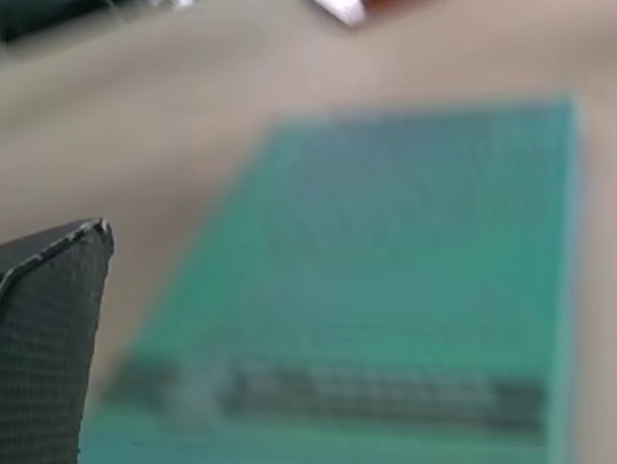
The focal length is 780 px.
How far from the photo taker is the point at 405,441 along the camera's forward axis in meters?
0.233

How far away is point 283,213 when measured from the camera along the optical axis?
13.58 inches

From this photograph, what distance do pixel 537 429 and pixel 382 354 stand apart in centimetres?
5.9

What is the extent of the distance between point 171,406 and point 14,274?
0.200 meters

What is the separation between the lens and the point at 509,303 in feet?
0.865

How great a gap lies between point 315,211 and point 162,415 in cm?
11.4

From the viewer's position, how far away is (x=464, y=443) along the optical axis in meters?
0.225

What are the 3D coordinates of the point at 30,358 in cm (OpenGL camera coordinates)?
(-2.7, -1.2, -7.7)

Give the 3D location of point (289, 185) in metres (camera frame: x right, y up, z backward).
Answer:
(-0.009, 0.022, -0.362)

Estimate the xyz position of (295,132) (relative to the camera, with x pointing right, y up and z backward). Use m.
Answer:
(-0.006, 0.051, -0.397)

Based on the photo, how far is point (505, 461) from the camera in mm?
215

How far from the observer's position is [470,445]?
22.4cm

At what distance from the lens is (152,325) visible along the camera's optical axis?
30.5cm

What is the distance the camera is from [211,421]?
10.22 inches

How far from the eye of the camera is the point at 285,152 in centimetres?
38.7
